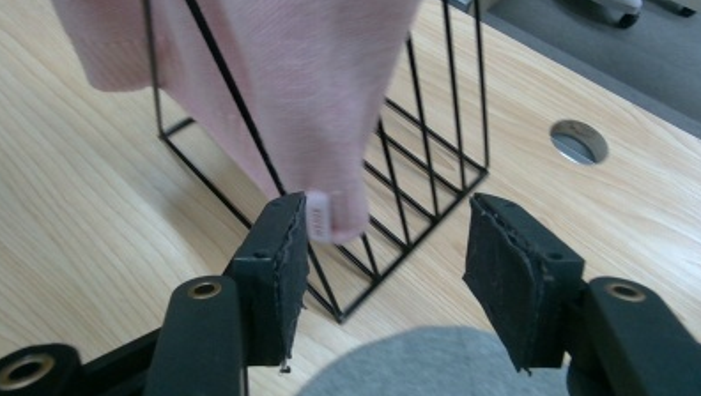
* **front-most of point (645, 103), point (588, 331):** Point (588, 331).
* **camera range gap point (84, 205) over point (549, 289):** 0.180 m.
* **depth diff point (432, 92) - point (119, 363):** 0.271 m.
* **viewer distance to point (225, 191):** 0.265 m.
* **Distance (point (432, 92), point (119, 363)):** 0.316 m.
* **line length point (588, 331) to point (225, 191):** 0.238 m.
